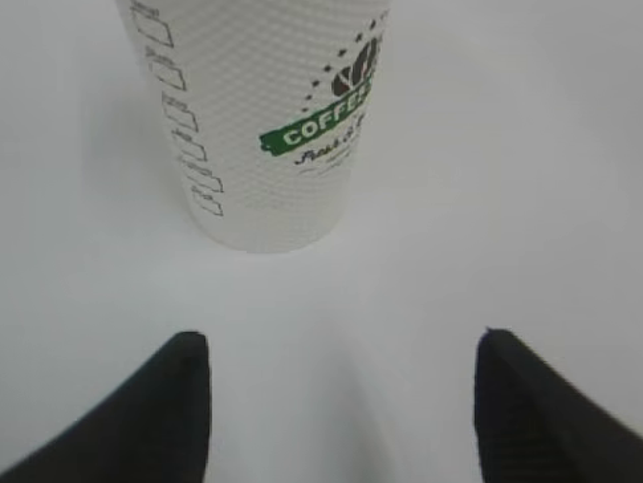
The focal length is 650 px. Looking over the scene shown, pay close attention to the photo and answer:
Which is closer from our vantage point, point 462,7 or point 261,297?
point 261,297

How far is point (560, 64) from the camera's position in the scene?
0.987ft

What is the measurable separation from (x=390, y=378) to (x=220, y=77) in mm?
101

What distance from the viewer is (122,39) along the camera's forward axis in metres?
0.302

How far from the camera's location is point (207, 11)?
0.137 meters

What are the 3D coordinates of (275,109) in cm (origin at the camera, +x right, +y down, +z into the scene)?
(-1.2, -3.3, 16.4)

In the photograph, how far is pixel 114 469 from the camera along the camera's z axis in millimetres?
77

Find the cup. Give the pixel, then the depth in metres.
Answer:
[259,85], 0.156 metres

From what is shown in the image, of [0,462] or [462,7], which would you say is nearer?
[0,462]

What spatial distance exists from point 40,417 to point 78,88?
0.148 m

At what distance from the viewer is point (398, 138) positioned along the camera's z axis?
0.868ft

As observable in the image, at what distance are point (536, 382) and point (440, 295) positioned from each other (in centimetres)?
11.9

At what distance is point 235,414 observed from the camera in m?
0.188

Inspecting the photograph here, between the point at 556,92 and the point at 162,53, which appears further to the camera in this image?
the point at 556,92

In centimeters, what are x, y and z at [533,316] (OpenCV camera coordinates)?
(6.9, 2.4, 21.2)

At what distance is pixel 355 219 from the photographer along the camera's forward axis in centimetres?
23.6

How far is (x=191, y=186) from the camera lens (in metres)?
0.205

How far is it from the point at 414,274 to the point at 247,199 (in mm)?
64
